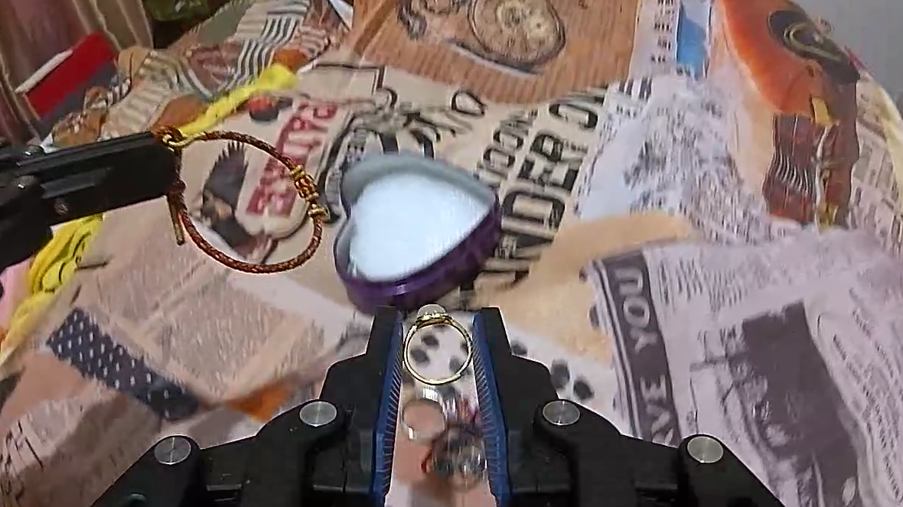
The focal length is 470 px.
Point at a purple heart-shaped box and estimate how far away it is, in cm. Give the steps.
Pixel: (418, 231)
Opposite edges: (337, 232), (501, 232)
Span in pixels = 501 - 337 = 164 px
Actual span: about 9.6 cm
Depth = focal length * actual span / span in pixels = 470 * 9.6 / 164 = 27.5 cm
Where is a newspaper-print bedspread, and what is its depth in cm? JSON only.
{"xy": [712, 237], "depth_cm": 25.1}
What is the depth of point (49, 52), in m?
1.259
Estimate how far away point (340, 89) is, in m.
0.533
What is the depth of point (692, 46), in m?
0.552
